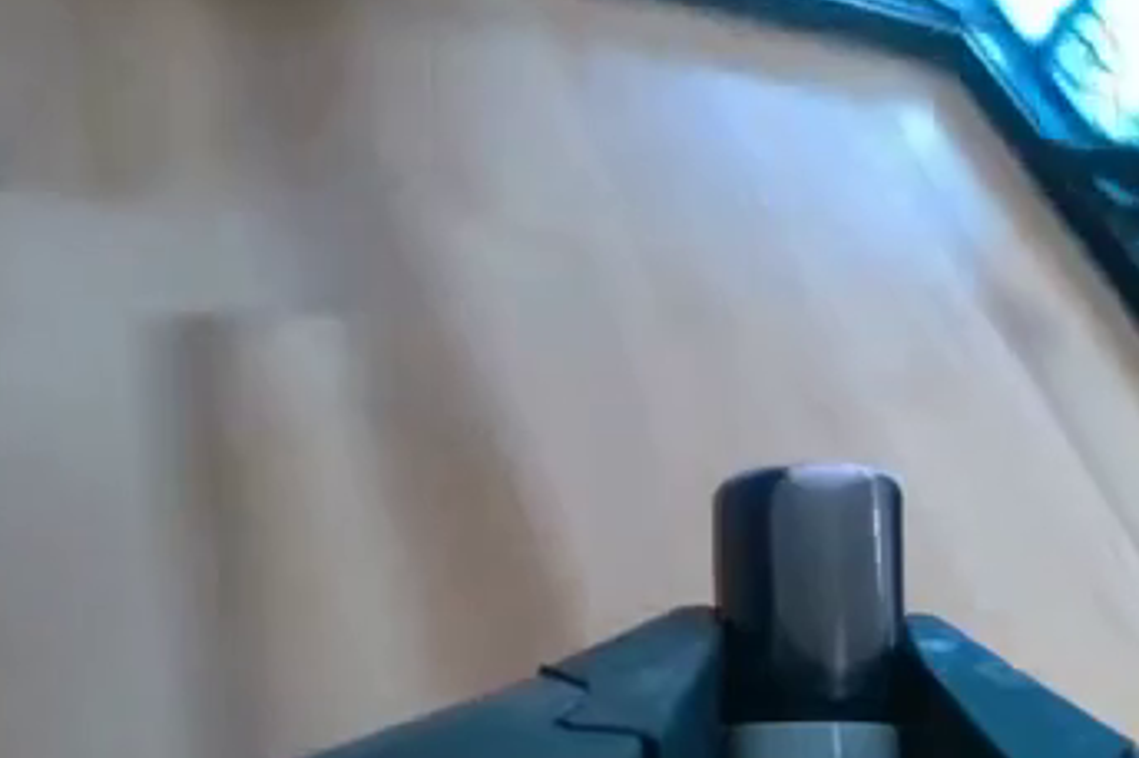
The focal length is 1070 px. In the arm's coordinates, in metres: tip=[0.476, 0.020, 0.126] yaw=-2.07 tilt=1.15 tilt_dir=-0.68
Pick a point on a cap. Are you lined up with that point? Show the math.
Cap: pixel (816, 551)
Spot straight below the gripper: (822, 654)
Gap right in the image ~ -0.006 m
Gap up in the image ~ 0.004 m
Image right, in the arm's axes = (cos(yaw), sin(yaw)) = (cos(-2.07), sin(-2.07)) = (-0.479, -0.878)
Image up, in the arm's axes = (-sin(yaw), cos(yaw)) = (0.878, -0.479)
Move = gap right * image right + gap up * image up = -0.006 * (-0.479, -0.878) + 0.004 * (0.878, -0.479) = (0.006, 0.003) m
Target = tip + move = (0.476, 0.020) + (0.006, 0.003) = (0.482, 0.023) m
Length of the move = sqrt(0.006**2 + 0.003**2) = 0.007 m
Lined up (within 0.02 m)? 0.007 < 0.02, so yes
